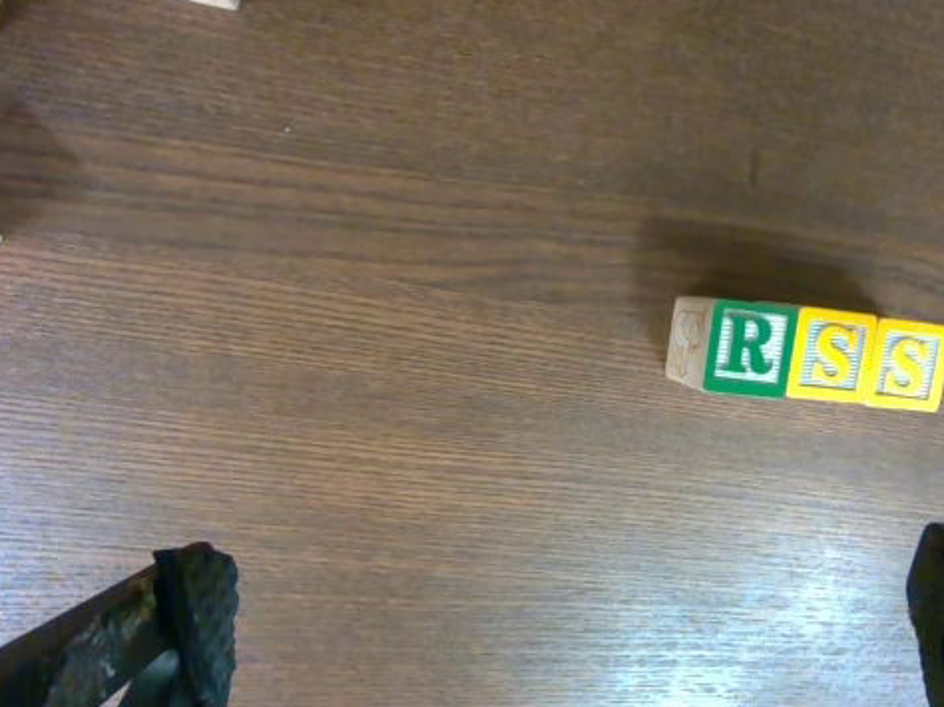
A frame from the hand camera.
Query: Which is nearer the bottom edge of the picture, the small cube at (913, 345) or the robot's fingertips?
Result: the robot's fingertips
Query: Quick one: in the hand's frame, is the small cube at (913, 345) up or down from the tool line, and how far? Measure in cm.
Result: down 2.3 centimetres
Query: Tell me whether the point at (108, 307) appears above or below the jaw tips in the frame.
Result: above
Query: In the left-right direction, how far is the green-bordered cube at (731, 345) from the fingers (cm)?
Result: right 5.7 centimetres
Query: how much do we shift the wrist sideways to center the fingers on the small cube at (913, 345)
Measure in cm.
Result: right 12.4 centimetres
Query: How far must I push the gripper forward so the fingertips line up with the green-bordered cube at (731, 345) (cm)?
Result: around 11.4 centimetres
